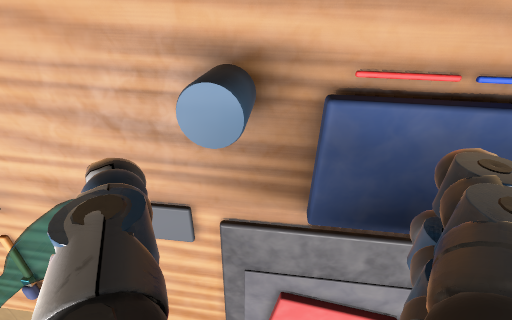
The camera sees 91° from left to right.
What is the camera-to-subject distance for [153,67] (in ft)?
1.18

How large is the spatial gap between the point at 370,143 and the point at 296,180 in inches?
5.29

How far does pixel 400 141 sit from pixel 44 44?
51.7 centimetres

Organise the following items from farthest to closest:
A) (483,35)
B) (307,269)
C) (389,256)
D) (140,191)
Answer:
(307,269), (389,256), (483,35), (140,191)

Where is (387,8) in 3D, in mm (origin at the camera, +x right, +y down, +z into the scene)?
(154, -178, 296)

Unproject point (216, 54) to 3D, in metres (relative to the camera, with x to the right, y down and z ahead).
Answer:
(-0.054, -0.143, 0.342)

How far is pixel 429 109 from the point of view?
1.029ft

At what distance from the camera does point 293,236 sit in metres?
0.47

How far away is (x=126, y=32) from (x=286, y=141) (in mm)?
271

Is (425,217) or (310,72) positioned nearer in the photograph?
(425,217)

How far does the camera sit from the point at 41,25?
34.8 cm

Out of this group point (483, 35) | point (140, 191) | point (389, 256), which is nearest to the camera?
point (140, 191)

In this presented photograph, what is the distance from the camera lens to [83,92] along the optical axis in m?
0.39

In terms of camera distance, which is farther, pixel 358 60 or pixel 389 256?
pixel 389 256

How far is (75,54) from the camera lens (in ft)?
1.19

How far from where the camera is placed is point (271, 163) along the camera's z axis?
417 mm

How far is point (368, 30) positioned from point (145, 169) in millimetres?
406

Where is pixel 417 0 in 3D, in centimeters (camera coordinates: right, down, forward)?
(18.5, -18.3, 28.9)

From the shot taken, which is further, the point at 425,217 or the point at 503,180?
the point at 425,217

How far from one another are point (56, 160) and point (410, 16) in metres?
0.60

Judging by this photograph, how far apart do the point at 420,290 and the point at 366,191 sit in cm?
32.3

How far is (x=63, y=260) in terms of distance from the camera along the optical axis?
0.06 meters

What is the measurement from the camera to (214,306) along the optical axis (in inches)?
25.41
